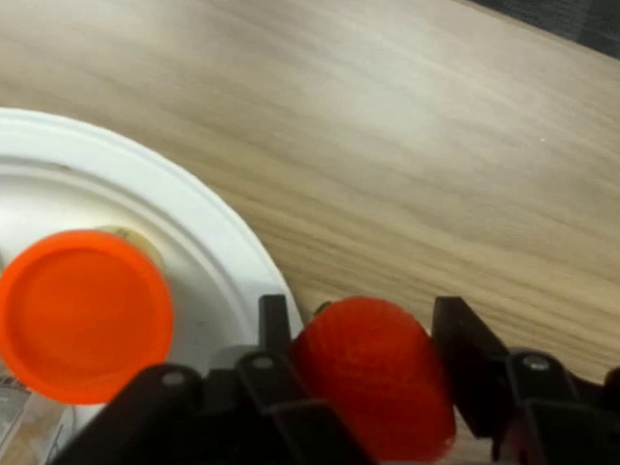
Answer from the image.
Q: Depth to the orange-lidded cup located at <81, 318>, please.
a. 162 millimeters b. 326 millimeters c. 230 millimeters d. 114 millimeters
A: a
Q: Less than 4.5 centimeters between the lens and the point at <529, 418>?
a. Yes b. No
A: b
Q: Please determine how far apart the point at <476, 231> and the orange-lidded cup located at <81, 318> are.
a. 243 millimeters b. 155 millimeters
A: b
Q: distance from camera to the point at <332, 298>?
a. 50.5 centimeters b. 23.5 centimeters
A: b
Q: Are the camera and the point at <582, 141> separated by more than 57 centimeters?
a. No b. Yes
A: a
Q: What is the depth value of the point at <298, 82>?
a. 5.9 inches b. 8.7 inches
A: b
